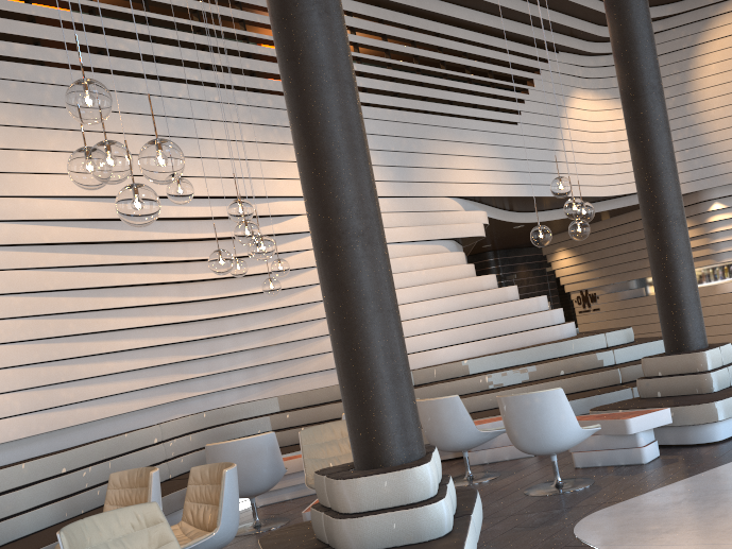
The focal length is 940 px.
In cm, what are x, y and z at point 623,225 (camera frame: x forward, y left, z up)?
(1789, -493, 94)

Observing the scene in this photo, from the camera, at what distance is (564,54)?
15.2m

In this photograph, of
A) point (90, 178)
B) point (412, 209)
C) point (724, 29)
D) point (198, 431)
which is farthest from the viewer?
point (724, 29)

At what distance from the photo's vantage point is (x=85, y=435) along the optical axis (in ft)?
25.8

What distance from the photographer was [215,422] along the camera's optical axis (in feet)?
31.1

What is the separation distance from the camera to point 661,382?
8026 mm

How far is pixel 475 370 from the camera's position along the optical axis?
9.91 m

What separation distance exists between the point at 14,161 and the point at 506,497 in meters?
4.48

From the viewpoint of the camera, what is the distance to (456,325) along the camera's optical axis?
1031cm

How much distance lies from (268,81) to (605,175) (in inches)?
303

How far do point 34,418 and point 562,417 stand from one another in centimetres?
397

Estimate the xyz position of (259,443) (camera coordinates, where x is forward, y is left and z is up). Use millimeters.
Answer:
(7280, 829, -1319)

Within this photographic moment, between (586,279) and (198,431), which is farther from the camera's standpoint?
(586,279)

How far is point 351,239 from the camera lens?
4664mm

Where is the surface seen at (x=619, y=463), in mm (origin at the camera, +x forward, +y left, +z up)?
(7145, -1987, -1476)

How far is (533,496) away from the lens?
663cm

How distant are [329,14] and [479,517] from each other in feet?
9.07

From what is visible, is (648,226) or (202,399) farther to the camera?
(202,399)

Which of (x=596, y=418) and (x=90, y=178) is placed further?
(x=596, y=418)

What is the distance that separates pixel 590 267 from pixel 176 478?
1243 centimetres

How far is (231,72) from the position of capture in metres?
9.53

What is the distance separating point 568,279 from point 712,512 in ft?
49.2

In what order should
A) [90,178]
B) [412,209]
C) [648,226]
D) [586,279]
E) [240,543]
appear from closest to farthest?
[90,178] < [240,543] < [648,226] < [412,209] < [586,279]
